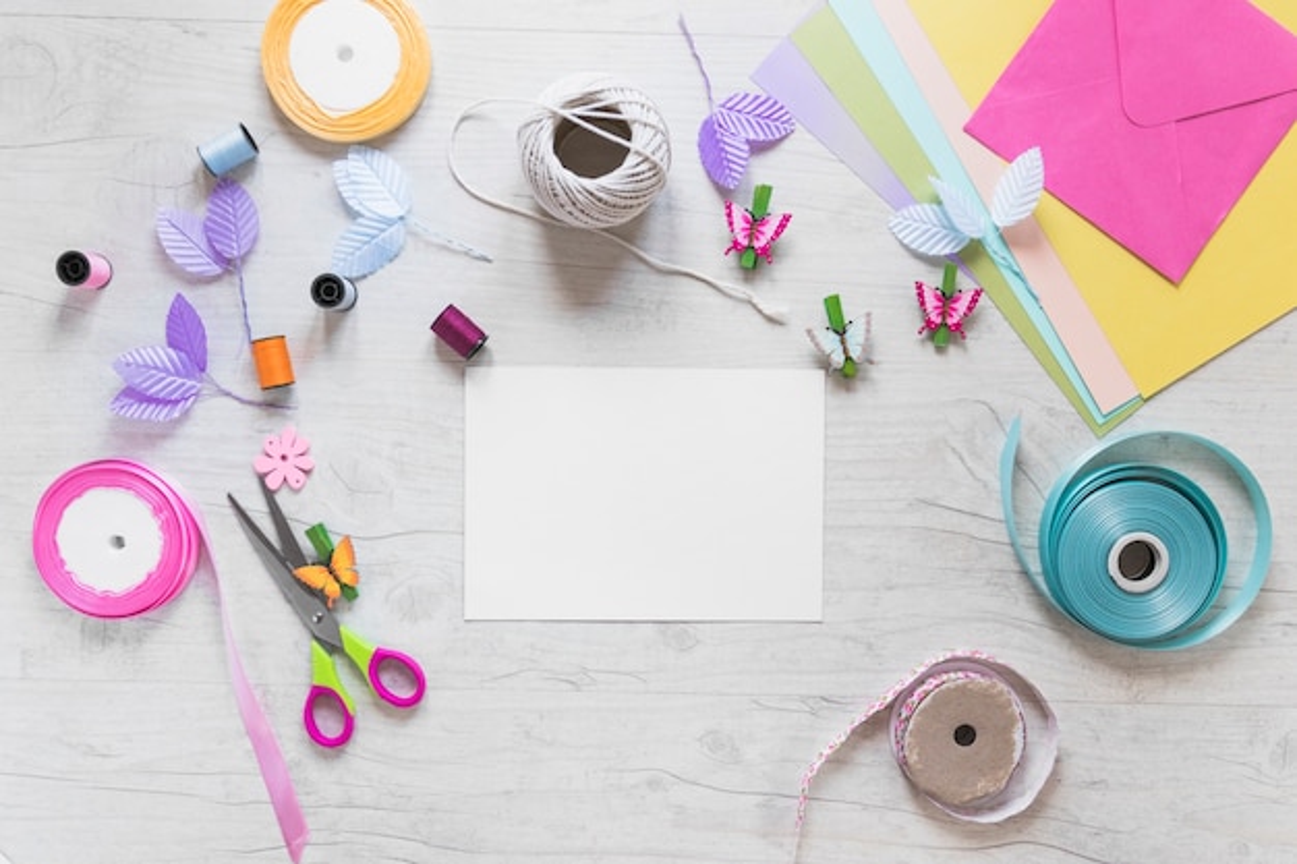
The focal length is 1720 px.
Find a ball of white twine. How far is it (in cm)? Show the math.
Pixel: (599, 187)
Opposite edges: (483, 100), (786, 311)
Apparent size = √((786 − 483)² + (311 − 100)²) = 369 px
True size ≈ 16.9 cm
Depth = focal length × true size / apparent size = 1720 × 16.9 / 369 = 78.8 cm
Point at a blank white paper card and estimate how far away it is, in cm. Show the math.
Pixel: (643, 494)
Opposite edges: (465, 494), (821, 494)
Apparent size = 821 − 465 = 356 px
True size ≈ 17.2 cm
Depth = focal length × true size / apparent size = 1720 × 17.2 / 356 = 83.1 cm
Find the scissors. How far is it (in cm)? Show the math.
Pixel: (330, 639)
Opposite edges: (233, 496), (398, 707)
Apparent size = √((398 − 233)² + (707 − 496)²) = 268 px
True size ≈ 12.9 cm
Depth = focal length × true size / apparent size = 1720 × 12.9 / 268 = 82.8 cm
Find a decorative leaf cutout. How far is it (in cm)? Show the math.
Pixel: (168, 371)
Opposite edges: (121, 415), (206, 332)
Apparent size = √((206 − 121)² + (415 − 332)²) = 119 px
True size ≈ 5.7 cm
Depth = focal length × true size / apparent size = 1720 × 5.7 / 119 = 82.4 cm
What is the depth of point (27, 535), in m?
0.836
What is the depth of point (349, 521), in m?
0.833
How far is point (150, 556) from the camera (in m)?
0.824
